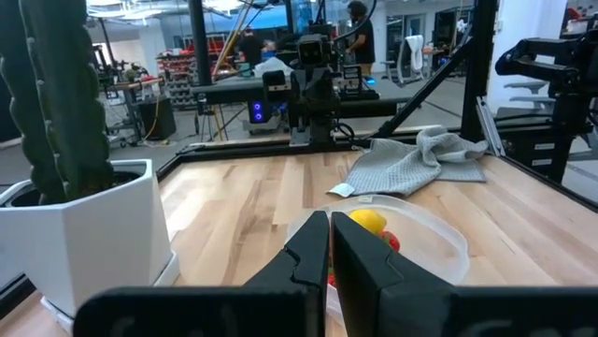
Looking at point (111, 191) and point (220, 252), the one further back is point (220, 252).
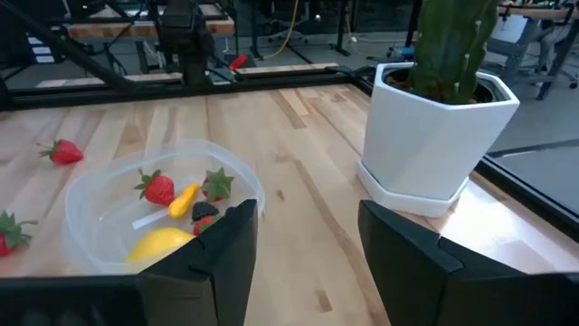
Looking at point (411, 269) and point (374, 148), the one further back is point (374, 148).
